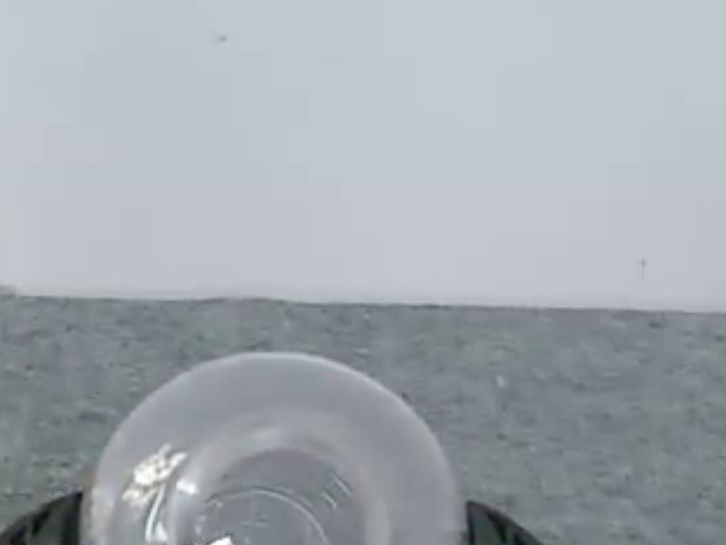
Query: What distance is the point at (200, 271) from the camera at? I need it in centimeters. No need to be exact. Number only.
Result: 54
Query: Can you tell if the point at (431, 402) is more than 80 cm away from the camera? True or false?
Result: false
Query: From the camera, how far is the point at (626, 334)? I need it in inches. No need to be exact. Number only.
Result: 23
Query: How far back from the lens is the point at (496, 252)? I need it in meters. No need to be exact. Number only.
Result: 0.56
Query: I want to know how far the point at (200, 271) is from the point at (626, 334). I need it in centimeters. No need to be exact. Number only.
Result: 23
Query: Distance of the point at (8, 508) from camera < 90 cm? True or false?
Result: true
